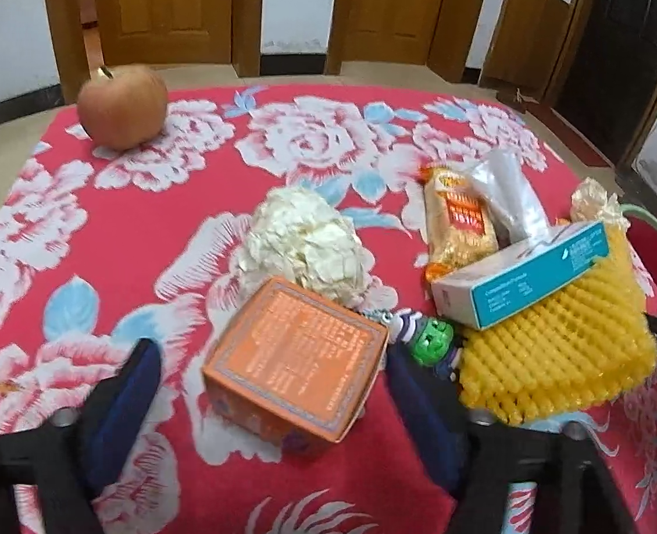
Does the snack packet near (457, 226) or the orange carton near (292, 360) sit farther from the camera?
the snack packet
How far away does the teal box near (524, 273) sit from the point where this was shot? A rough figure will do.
136 millimetres
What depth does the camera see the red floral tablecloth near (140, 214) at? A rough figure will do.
192 millimetres
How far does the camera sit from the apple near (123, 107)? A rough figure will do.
196 millimetres
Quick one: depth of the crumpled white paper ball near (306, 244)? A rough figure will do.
140 millimetres
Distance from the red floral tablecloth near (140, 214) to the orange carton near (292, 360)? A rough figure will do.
145 millimetres
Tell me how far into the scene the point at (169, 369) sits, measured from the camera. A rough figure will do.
139 millimetres
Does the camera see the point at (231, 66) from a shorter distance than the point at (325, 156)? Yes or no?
no
